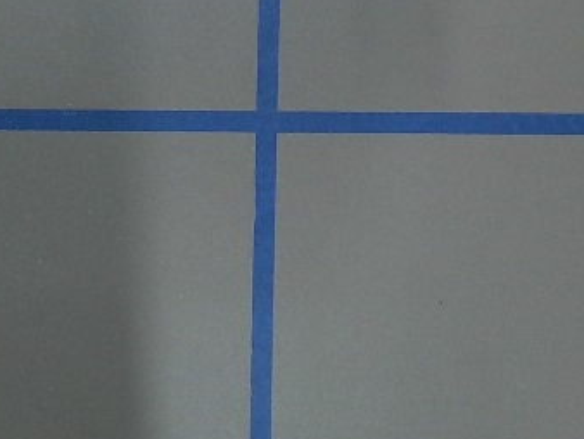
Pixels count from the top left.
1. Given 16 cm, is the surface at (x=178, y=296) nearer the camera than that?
no
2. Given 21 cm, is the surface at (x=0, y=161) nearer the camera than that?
no
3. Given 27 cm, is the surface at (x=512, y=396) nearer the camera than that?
no
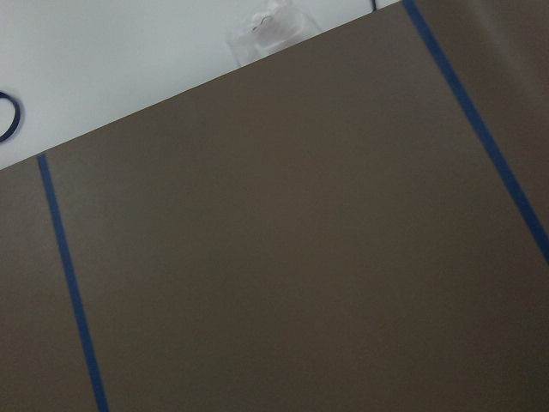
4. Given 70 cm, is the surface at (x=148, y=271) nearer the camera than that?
yes
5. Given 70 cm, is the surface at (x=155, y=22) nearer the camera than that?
yes
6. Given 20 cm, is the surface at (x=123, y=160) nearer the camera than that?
no
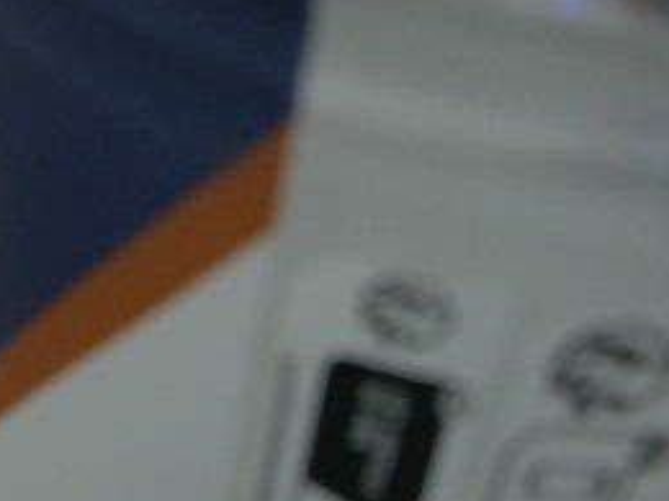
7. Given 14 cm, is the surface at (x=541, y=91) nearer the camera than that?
yes
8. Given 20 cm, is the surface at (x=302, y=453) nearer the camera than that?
yes
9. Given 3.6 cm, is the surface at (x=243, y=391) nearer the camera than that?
no
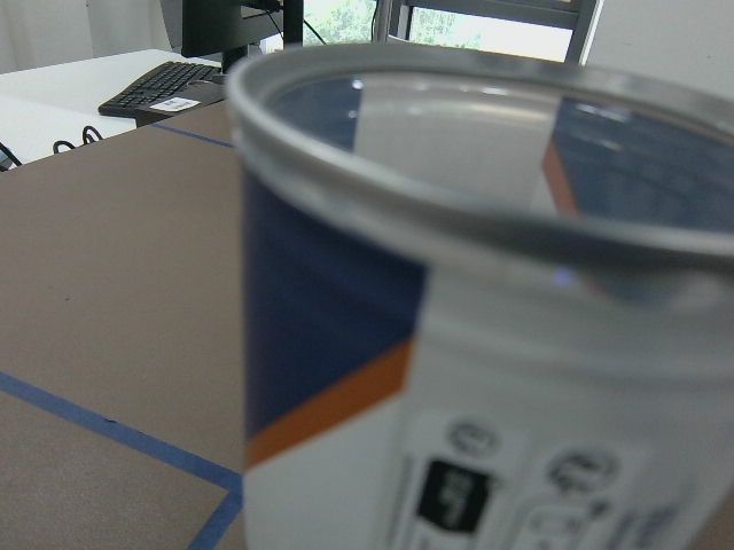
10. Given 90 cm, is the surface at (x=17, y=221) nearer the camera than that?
yes
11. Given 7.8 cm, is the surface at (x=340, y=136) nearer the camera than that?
no
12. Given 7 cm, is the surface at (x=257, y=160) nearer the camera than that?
no
